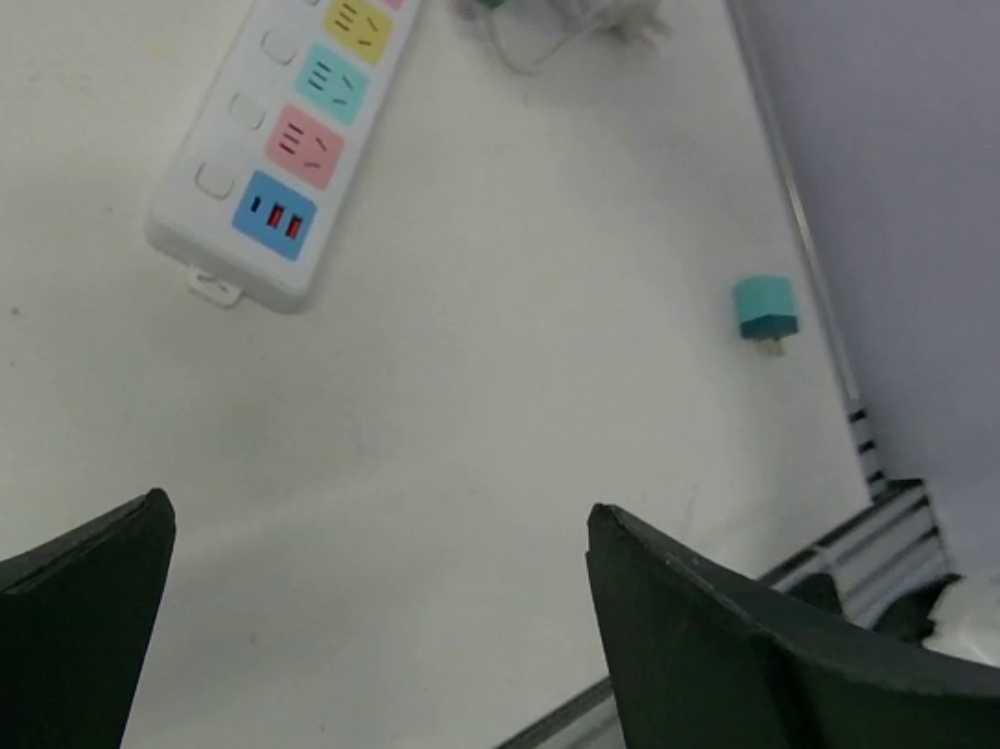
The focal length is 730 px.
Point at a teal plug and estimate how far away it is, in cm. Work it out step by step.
Pixel: (766, 312)
Edges: (740, 321), (796, 310)
Apparent span = sqrt((796 - 740)**2 + (321 - 310)**2) = 57 px
True span ~ 4.2 cm
Depth = focal length * true span / apparent span = 730 * 4.2 / 57 = 53.8 cm
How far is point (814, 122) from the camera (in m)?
0.658
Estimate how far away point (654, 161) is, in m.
0.537
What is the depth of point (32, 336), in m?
0.308
